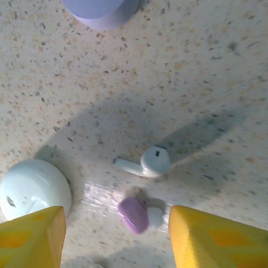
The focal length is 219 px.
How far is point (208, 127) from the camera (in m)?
0.116
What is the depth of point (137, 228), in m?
0.123
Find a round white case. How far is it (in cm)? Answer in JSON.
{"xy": [35, 189], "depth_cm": 13.1}
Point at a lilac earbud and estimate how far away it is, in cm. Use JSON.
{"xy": [133, 215], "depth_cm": 12.4}
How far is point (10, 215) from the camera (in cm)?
14.0
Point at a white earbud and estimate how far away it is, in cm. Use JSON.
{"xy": [146, 163], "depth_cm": 11.8}
